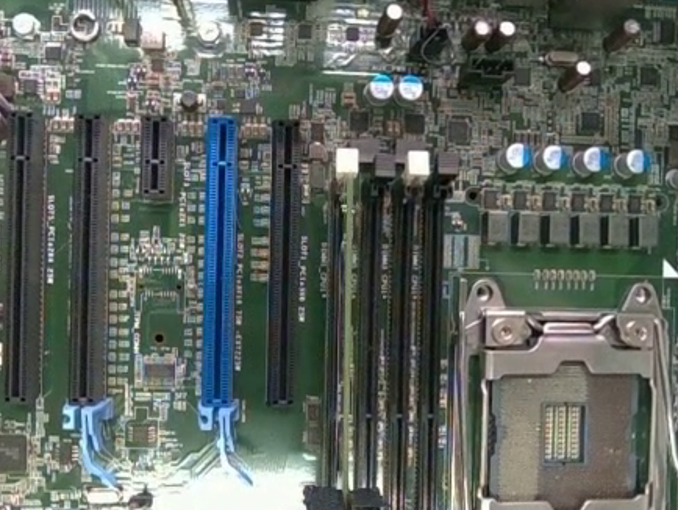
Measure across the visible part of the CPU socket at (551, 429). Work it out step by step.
Actual size ≈ 7.9 cm
Endpoints: (450, 426), (673, 433)
Size in the image = sqrt((673 - 450)^2 + (433 - 426)^2) = 223 px
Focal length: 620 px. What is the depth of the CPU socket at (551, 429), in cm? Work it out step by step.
Depth = focal length * actual size / size in the image = 620 * 7.9 / 223 = 22.0 cm
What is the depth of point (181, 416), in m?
0.201
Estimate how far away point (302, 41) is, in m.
0.204
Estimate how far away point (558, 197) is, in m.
0.210
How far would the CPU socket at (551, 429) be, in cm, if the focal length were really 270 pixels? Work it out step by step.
Depth = focal length * actual size / size in the image = 270 * 7.9 / 223 = 9.6 cm
